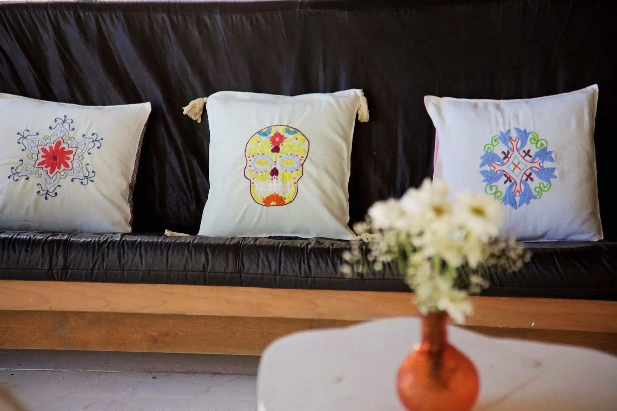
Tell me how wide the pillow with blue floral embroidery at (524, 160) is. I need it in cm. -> Somewhere near 44.5cm.
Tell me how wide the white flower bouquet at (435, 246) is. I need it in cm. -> Somewhere near 27.9cm.
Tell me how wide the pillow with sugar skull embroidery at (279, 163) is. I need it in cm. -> Somewhere near 44.0cm.
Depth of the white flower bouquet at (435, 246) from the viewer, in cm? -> Maybe 138.4cm.
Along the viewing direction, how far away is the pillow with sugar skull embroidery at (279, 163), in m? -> It's 2.314m away.
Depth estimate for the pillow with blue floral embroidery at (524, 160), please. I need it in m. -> Maybe 2.245m.
